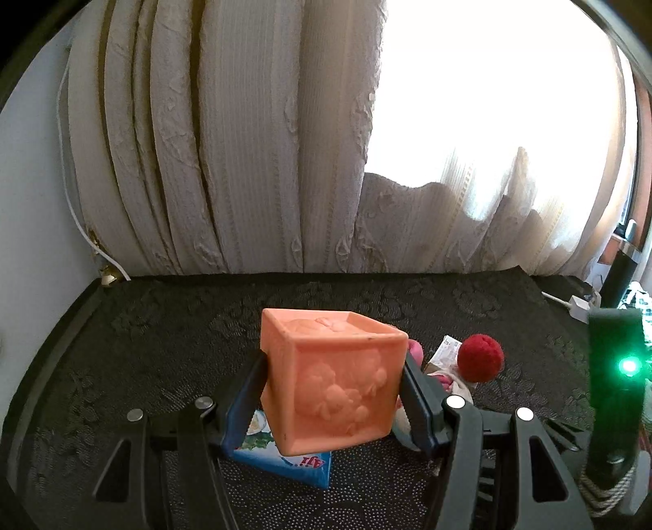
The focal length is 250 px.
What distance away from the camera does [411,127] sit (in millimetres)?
265

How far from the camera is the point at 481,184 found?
287 mm

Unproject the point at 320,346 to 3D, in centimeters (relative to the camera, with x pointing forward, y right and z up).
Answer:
(8.5, -0.3, -2.1)

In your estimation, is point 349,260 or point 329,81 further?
point 349,260

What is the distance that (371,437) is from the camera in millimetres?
95

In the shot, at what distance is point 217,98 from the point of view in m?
0.21

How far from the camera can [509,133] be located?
0.26 meters

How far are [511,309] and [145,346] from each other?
0.52m

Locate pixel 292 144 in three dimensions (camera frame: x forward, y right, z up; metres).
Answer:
(0.257, -0.043, 0.167)

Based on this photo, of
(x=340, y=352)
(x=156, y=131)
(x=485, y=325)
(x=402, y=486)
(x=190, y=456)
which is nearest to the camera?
(x=190, y=456)

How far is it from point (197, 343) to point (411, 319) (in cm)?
26.1

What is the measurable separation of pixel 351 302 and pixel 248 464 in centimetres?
23.4

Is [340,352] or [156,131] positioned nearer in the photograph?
[340,352]

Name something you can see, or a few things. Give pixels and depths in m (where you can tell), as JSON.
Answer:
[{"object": "orange embossed cube", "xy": [332, 377], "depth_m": 0.086}, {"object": "green light", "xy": [630, 367]}, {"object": "red ball", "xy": [480, 358], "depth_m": 0.162}]

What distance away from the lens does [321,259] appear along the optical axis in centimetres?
37.6

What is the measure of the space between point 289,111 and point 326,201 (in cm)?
12.5

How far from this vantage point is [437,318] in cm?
31.0

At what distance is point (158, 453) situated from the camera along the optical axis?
2.18 inches
